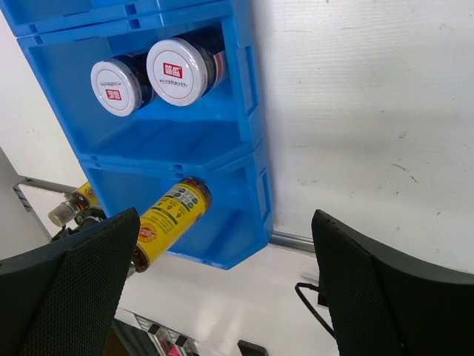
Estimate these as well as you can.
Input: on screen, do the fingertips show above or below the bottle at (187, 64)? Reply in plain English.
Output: The fingertips appear below the bottle at (187, 64) in the picture.
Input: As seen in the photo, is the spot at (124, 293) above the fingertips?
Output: No.
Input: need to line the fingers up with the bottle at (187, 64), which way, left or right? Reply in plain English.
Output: With the gripper as reference, the bottle at (187, 64) sits to the left.
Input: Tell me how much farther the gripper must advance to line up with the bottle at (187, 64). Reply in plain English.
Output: Depth-wise, along the approach, the bottle at (187, 64) lies in front of the fingers by 0.162 m.
